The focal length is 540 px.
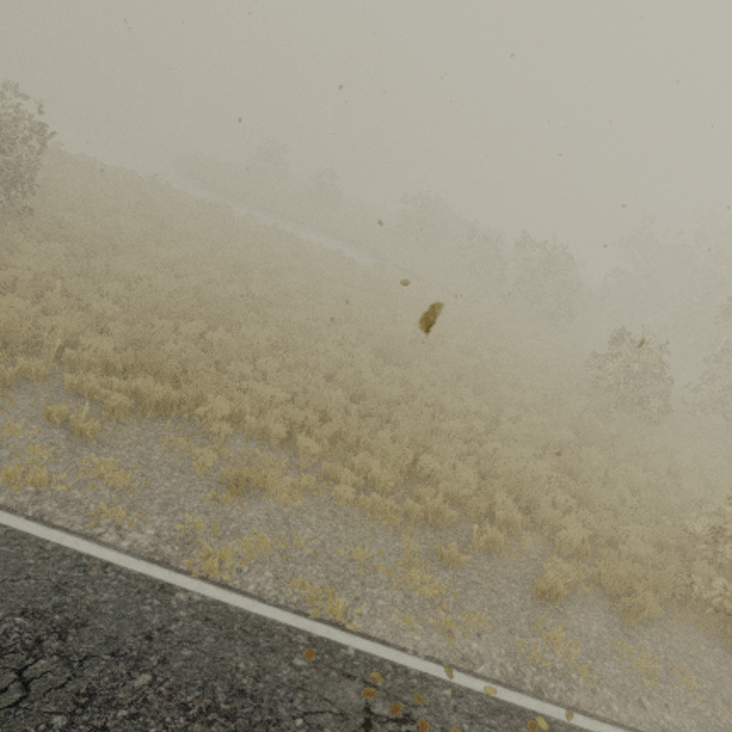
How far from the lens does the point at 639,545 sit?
29.6 feet

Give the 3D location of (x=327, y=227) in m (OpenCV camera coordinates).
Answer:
(-1.87, -7.43, 31.02)

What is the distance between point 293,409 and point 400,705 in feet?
19.1

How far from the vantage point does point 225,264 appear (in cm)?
1723

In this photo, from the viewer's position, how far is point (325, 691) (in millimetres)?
5011

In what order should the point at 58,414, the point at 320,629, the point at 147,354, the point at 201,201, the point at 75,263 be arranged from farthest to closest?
the point at 201,201 > the point at 75,263 > the point at 147,354 > the point at 58,414 > the point at 320,629

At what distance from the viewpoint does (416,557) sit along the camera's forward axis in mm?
7217

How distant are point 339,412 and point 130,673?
6.40 metres

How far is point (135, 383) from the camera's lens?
365 inches

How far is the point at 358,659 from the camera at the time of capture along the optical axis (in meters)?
5.46

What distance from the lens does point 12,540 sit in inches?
233

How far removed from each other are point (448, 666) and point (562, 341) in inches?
698

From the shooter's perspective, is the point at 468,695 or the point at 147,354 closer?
the point at 468,695

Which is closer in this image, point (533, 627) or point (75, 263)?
point (533, 627)

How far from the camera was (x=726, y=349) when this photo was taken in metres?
16.3

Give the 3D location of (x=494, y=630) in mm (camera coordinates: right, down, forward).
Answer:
(1639, 3366, 6491)

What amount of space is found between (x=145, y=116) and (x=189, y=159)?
2531cm

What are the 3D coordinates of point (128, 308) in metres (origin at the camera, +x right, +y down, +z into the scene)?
(-5.11, -1.18, 12.89)

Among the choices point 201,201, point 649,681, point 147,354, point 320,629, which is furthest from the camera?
point 201,201

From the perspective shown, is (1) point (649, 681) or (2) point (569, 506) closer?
(1) point (649, 681)

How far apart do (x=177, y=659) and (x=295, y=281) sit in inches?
539

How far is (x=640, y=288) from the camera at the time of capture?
29.0 metres
